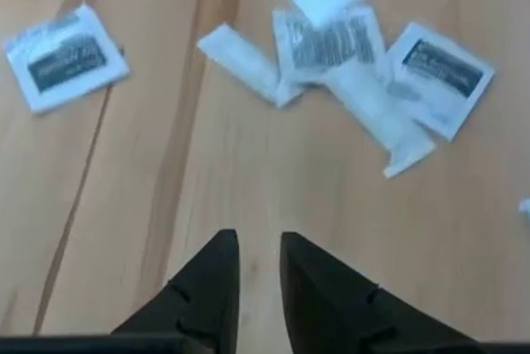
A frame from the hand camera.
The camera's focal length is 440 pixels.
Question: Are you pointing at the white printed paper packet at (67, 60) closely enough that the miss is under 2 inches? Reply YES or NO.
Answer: NO

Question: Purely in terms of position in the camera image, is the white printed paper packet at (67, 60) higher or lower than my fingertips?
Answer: higher

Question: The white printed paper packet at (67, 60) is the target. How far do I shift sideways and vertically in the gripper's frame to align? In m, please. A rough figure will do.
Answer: left: 0.09 / up: 0.03

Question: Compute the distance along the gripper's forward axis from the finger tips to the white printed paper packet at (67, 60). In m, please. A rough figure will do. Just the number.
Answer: 0.13

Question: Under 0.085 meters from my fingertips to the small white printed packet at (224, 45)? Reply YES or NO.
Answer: NO

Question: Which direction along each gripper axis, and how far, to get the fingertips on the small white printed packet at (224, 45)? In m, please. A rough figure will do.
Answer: left: 0.01 / up: 0.04 / forward: 0.14

